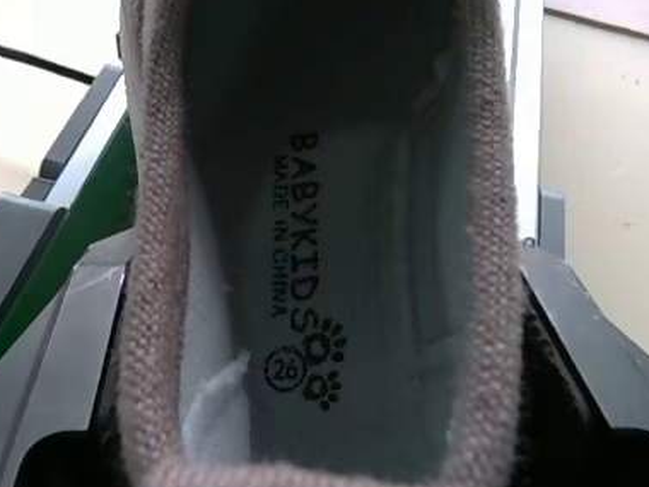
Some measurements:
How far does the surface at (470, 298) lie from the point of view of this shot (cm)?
about 6.5cm
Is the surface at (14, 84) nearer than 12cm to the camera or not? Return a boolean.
false
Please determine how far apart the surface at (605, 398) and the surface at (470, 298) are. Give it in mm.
about 15mm
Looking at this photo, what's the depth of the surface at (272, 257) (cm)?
about 10.6cm
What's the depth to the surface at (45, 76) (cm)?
about 22.8cm
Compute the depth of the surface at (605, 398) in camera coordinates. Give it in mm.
about 66mm
